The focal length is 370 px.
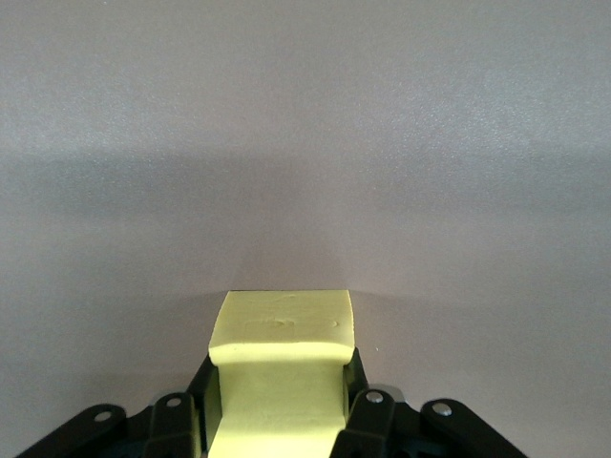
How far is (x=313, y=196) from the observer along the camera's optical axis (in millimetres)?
184

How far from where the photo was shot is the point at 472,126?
0.176 metres

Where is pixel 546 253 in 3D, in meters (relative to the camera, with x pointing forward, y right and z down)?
(0.188, 0.122, 0.012)

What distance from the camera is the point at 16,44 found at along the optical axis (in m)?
0.171

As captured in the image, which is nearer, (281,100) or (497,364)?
(281,100)

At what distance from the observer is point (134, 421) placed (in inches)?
4.43

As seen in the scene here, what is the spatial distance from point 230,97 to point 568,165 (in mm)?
167

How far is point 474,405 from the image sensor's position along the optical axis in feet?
0.676

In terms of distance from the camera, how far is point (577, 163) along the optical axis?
0.178 m

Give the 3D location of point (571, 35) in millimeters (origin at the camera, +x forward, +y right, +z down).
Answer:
(167, 120, -89)

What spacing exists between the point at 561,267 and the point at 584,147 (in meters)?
0.061

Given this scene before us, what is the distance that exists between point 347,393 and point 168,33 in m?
0.172

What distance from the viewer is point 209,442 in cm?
12.8

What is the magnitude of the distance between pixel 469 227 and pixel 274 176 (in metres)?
0.101

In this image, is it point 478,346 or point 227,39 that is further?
point 478,346

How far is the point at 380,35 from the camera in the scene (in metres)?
0.168

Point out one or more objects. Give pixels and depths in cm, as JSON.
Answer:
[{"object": "yellow block", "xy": [282, 367], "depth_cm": 13.5}]
